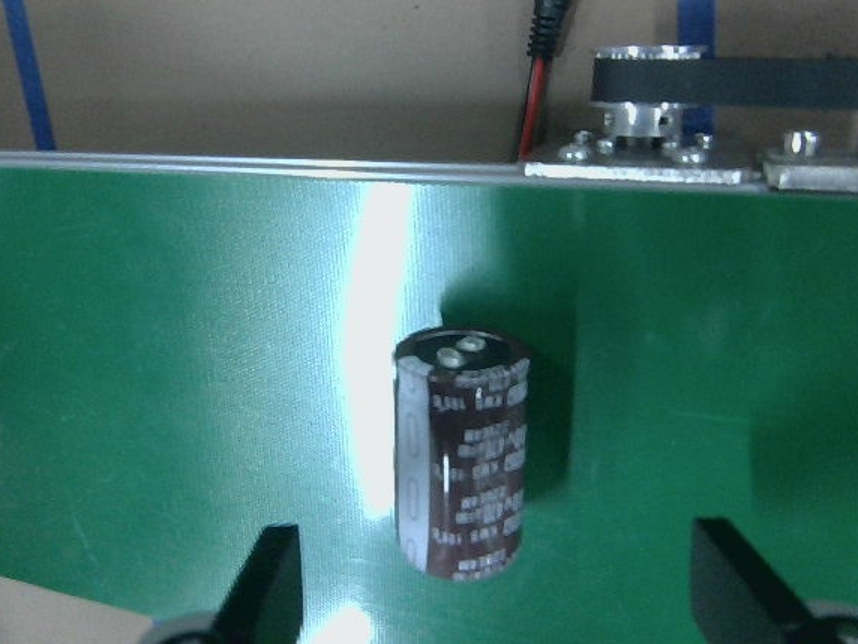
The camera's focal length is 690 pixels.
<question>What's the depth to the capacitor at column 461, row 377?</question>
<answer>Depth: 14.1 cm.</answer>
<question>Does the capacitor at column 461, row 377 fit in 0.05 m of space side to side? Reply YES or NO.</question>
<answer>YES</answer>
